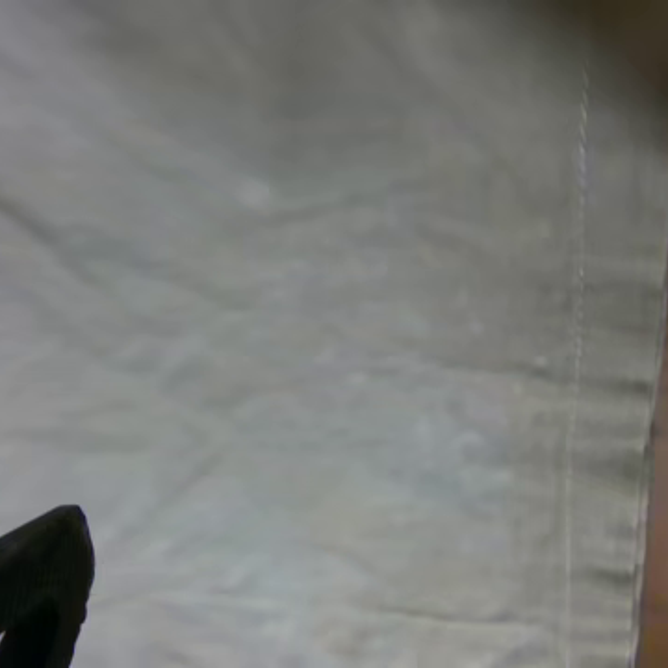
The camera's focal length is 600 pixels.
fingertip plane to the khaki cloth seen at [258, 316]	7 cm.
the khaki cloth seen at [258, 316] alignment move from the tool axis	3 cm to the left; 1 cm up.
